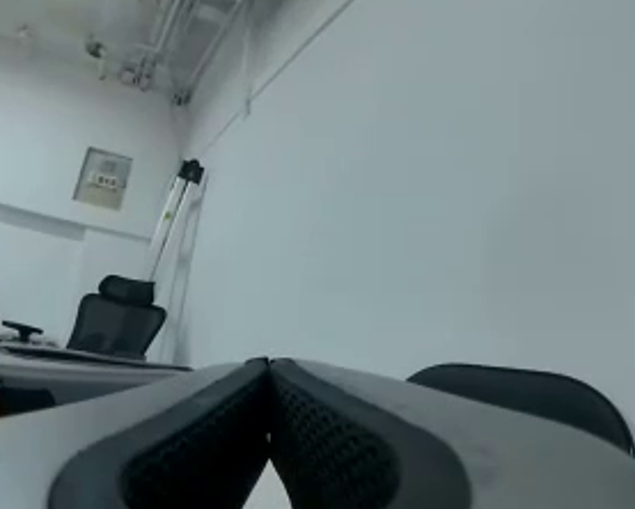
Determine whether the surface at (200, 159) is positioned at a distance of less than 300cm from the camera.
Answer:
yes
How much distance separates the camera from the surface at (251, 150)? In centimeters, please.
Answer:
160.6
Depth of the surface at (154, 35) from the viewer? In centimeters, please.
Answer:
222.6
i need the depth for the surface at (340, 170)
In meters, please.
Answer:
1.014
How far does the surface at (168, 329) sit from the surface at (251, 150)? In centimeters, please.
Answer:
139.1
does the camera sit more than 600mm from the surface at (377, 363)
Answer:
yes
